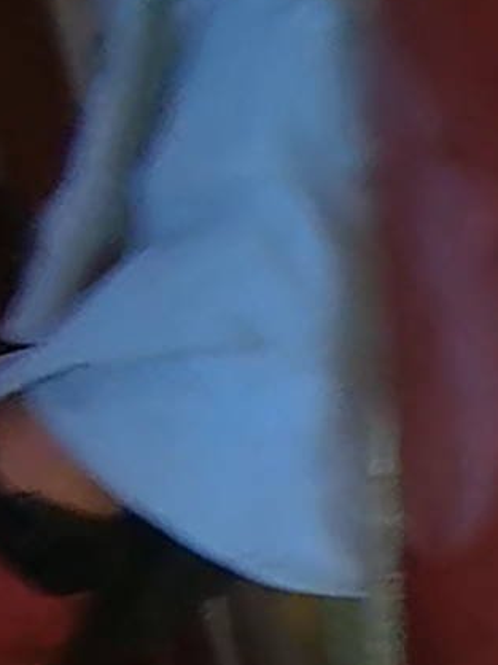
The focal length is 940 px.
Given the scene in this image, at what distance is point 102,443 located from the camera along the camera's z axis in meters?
0.28

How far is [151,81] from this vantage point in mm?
234

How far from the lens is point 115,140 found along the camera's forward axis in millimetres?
244

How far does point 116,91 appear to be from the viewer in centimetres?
23.7

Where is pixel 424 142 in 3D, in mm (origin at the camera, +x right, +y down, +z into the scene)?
(40, -43, 211)

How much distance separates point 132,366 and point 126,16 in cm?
9.0

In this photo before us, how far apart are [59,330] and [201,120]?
0.07 meters

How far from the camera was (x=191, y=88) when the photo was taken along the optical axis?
231 mm

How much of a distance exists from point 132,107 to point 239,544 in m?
0.12

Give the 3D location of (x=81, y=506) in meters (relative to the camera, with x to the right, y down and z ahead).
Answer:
(-0.050, 0.053, 0.298)

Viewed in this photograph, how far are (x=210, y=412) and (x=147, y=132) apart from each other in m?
0.07

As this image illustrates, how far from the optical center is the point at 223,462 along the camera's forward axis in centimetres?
25.6

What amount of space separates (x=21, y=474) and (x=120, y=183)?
100 mm

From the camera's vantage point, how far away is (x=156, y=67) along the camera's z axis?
0.23 metres

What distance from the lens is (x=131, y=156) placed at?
249mm

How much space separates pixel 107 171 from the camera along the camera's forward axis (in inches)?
9.82

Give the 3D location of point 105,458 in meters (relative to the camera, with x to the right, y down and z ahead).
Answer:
(-0.040, 0.037, 0.280)
